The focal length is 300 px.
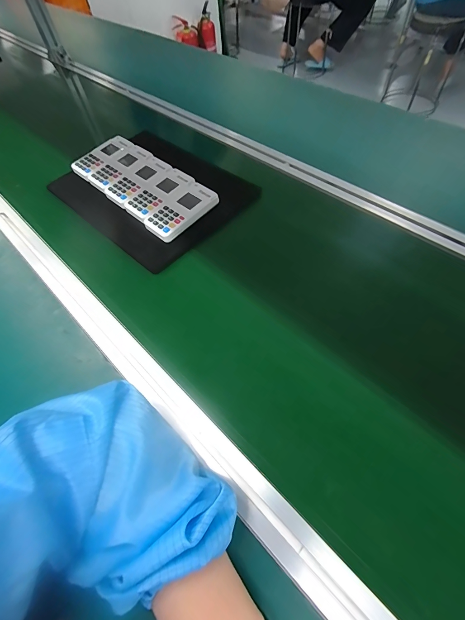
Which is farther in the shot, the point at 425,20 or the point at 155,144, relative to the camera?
the point at 425,20

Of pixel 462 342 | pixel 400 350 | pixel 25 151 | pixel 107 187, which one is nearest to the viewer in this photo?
pixel 107 187

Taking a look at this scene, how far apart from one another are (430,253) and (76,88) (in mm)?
1200

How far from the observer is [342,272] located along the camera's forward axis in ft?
2.59

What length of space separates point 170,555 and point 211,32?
2.45m

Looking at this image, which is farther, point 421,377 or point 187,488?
point 421,377

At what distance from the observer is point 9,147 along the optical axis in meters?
1.21

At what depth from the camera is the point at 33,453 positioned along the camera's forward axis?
0.23 m

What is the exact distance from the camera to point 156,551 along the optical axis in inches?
7.92

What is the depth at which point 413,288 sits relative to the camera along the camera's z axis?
68.7 centimetres

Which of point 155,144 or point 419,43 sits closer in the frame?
point 155,144

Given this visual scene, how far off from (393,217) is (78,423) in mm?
677

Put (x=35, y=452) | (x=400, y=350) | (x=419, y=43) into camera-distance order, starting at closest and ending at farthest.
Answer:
1. (x=35, y=452)
2. (x=400, y=350)
3. (x=419, y=43)

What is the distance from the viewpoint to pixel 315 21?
207.3 centimetres

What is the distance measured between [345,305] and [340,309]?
15 millimetres

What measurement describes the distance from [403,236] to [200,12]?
6.342 ft

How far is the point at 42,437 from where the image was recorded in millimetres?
233

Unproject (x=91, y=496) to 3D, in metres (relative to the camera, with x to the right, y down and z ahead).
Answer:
(-0.111, 0.147, 0.235)

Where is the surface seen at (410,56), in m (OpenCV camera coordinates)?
(1.163, -1.661, 1.956)

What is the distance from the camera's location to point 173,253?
468 millimetres

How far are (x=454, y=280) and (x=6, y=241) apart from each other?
86.5cm

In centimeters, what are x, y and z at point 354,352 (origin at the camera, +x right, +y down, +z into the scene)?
(30.1, 10.4, 73.7)

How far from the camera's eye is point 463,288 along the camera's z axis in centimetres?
61.6
